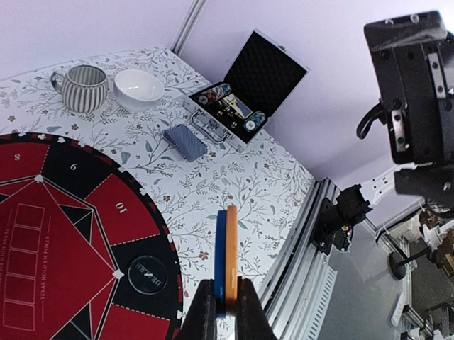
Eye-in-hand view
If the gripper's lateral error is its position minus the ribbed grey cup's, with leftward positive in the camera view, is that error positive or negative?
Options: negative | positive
negative

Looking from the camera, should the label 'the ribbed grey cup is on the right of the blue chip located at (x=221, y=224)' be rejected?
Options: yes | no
yes

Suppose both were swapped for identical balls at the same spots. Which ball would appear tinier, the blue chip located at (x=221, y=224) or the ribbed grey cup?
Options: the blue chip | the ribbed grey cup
the ribbed grey cup

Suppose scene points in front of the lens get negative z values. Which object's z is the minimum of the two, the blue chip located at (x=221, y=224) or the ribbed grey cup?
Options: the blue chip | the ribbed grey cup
the ribbed grey cup

